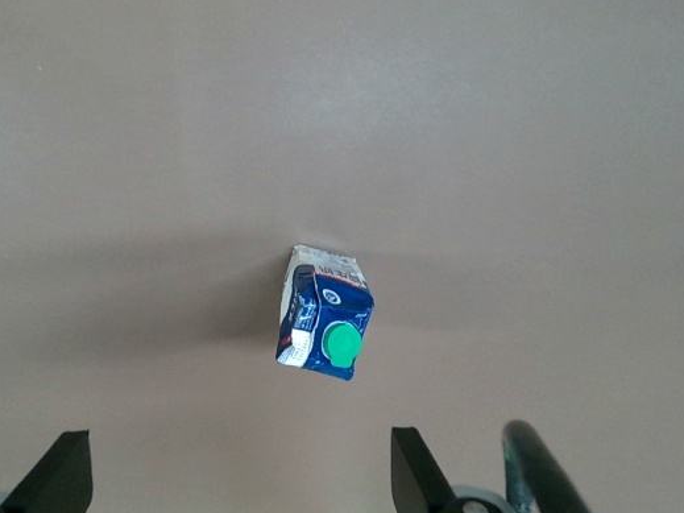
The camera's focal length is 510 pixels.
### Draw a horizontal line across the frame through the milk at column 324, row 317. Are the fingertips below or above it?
The fingertips appear below the milk at column 324, row 317 in the frame.

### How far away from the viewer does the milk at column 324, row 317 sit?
Around 16.5 inches.

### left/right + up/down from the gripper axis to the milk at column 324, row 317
Move 2.1 inches right and 0.9 inches down.

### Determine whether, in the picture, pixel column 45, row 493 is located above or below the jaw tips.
In the picture, pixel column 45, row 493 is below the jaw tips.

